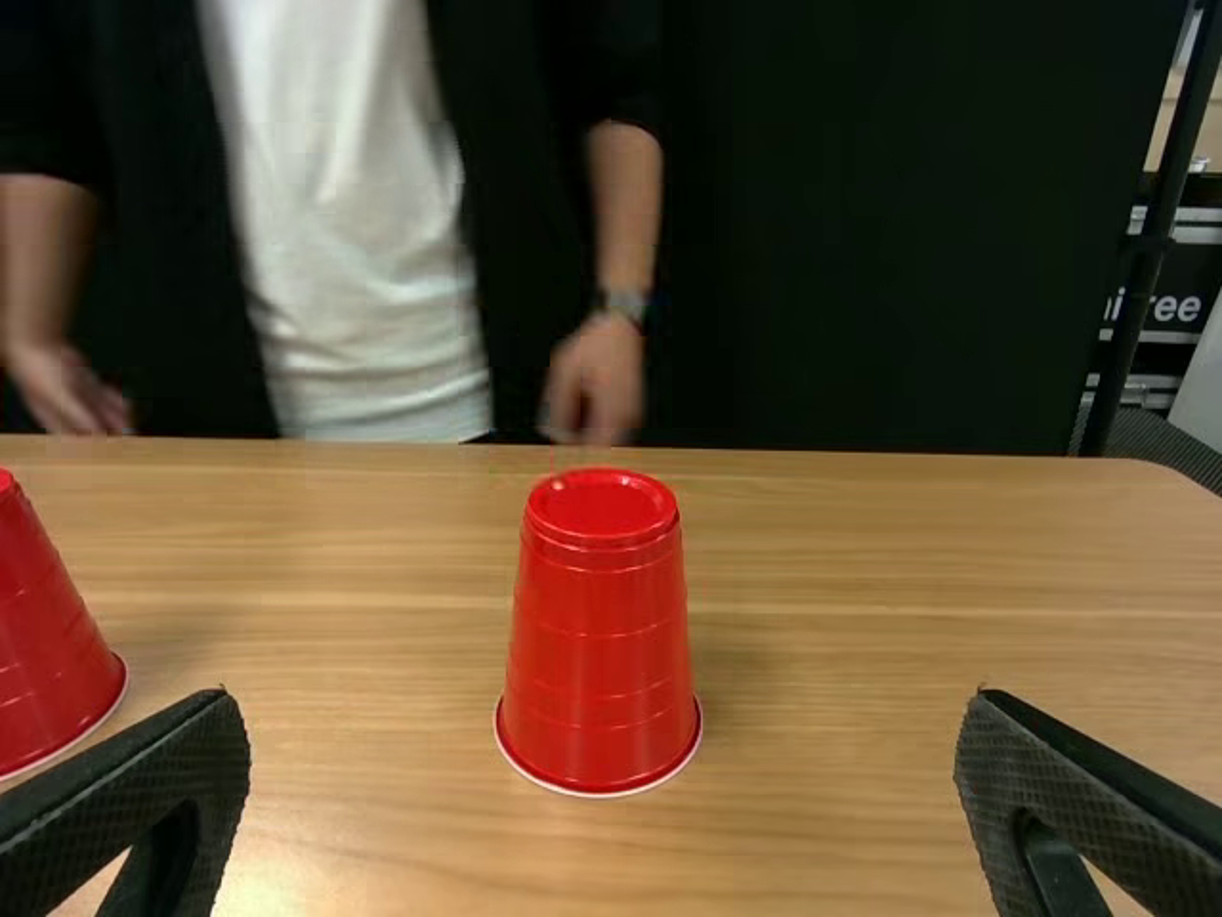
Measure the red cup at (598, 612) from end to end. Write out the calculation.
Real size ~ 13.5 cm
Endpoints: (598, 470), (598, 795)
Size in the image = 795 - 470 = 325 px
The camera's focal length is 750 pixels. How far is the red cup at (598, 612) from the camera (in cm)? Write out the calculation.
Depth = focal length * real size / size in the image = 750 * 13.5 / 325 = 31.2 cm
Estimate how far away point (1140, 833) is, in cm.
6.3
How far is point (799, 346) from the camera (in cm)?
87.3
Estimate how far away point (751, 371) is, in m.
0.880
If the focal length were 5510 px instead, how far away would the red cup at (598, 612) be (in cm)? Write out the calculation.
Depth = focal length * real size / size in the image = 5510 * 13.5 / 325 = 228.9 cm
